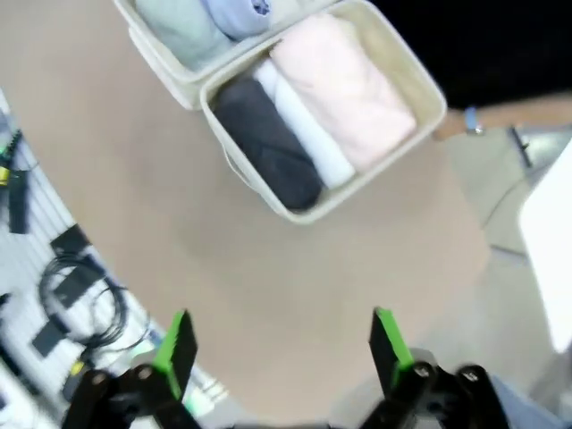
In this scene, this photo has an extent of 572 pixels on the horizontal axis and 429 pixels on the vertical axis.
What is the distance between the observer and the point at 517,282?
1.766 meters

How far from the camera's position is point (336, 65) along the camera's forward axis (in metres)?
0.370

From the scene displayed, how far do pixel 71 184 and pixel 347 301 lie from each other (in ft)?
1.731

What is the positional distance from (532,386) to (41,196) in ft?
11.186

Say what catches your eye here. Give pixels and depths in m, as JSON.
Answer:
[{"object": "pink towel", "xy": [344, 88], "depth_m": 0.380}, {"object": "dark grey towel", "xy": [264, 143], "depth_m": 0.429}, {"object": "white towel", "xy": [304, 124], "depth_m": 0.429}]

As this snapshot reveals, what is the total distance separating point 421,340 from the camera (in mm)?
1666

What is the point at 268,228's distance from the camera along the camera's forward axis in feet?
1.726

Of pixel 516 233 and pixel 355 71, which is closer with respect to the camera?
pixel 355 71

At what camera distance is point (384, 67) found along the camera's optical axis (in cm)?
45.1

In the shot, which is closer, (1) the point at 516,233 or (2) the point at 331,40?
(2) the point at 331,40

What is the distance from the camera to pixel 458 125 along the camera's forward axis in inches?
21.82

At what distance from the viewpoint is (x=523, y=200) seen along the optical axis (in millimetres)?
1688

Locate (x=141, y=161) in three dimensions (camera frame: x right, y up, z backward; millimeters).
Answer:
(-235, 96, -484)

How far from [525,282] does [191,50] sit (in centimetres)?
234.7

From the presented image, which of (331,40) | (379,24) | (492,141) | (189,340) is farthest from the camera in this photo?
(492,141)

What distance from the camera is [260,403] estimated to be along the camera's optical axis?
1.846 feet

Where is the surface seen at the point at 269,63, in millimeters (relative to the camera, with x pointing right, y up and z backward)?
(-24, 223, -422)

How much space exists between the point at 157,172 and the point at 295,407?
51.1 centimetres
